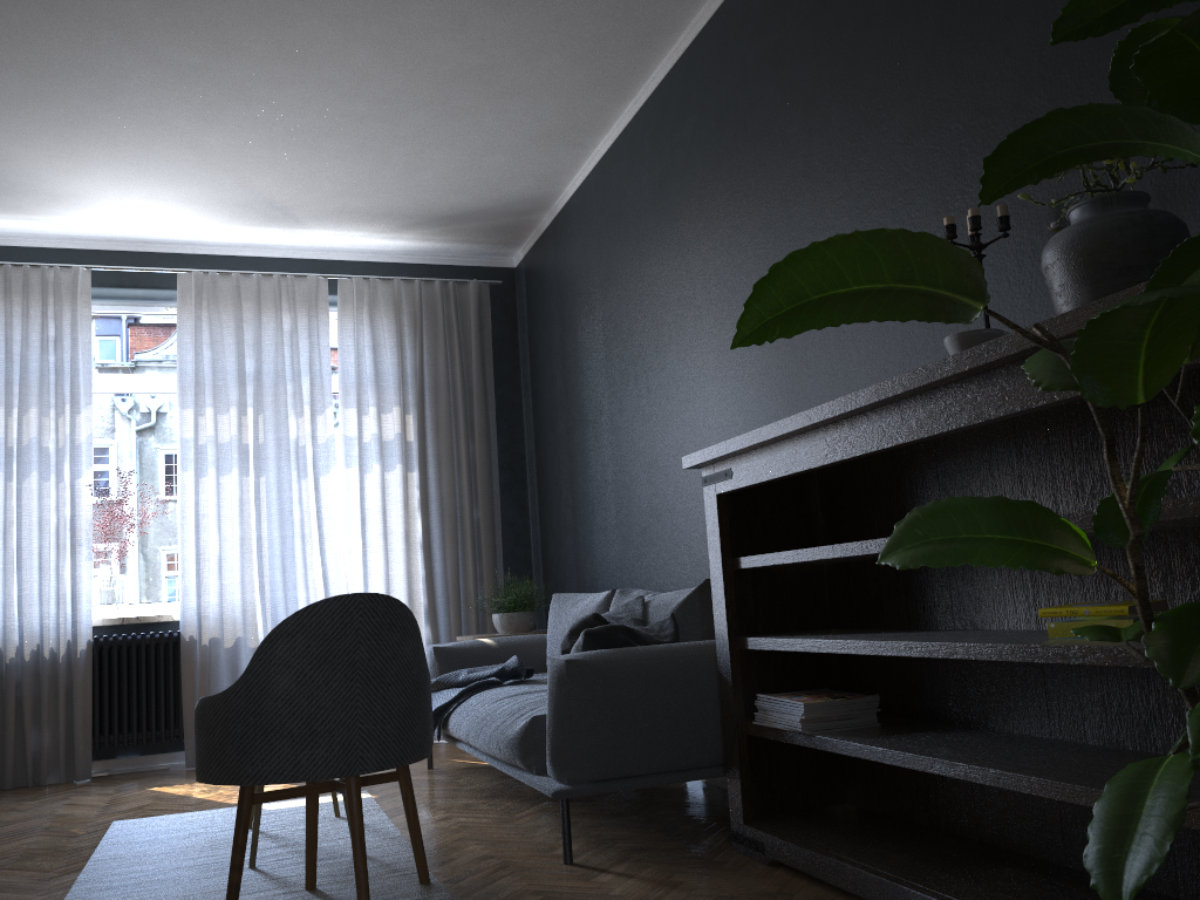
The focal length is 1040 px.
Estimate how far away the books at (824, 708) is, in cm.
285.1
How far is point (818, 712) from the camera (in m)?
2.85
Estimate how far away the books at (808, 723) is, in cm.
285.3
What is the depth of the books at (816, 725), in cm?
285.1
